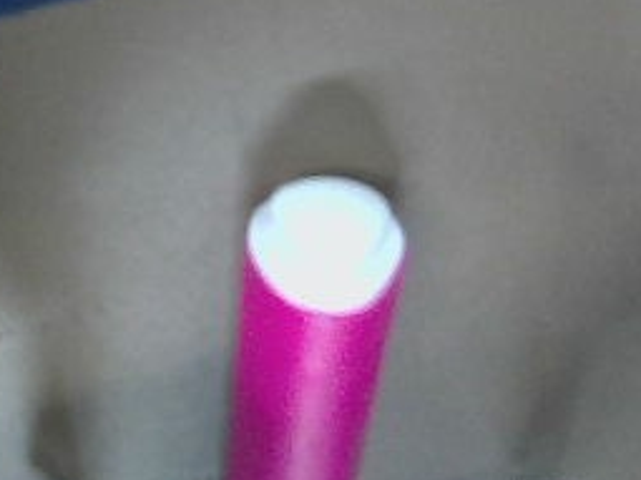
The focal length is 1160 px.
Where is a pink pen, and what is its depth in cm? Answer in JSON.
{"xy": [323, 270], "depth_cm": 10.9}
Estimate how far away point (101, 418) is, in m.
0.141
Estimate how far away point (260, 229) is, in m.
0.113
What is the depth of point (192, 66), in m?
0.108
